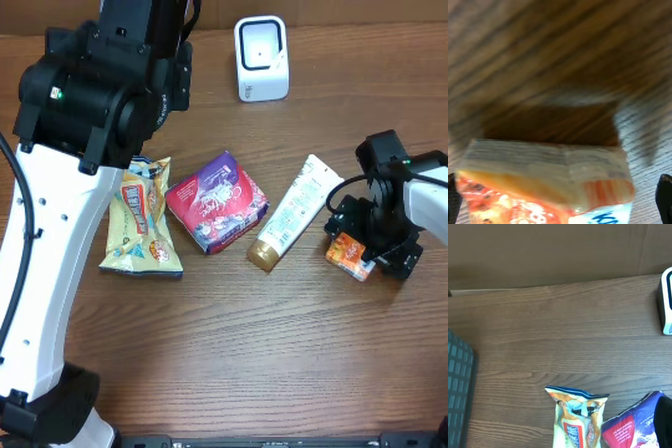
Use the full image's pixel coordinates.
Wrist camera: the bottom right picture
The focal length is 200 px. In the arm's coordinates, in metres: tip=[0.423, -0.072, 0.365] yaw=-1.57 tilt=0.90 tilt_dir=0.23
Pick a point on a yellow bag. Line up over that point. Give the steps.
Yellow bag: pixel (578, 417)
Spot straight below the gripper: (590, 420)
Error right in the picture ≈ -0.019 m
Error up in the picture ≈ 0.005 m
Picture right, in the arm's axes = (cos(yaw), sin(yaw)) = (cos(-1.57), sin(-1.57)) = (0.001, -1.000)
Picture up, in the arm's axes = (-sin(yaw), cos(yaw)) = (1.000, 0.001)
Move = error right × picture right + error up × picture up = -0.019 × (0.001, -1.000) + 0.005 × (1.000, 0.001) = (0.005, 0.019) m
New position = tip + move = (0.423, -0.072) + (0.005, 0.019) = (0.428, -0.053) m
Length of the move = √(0.005² + 0.019²) = 0.01965 m
Already lined up (within 0.02 m)? 0.01965 < 0.02, so yes
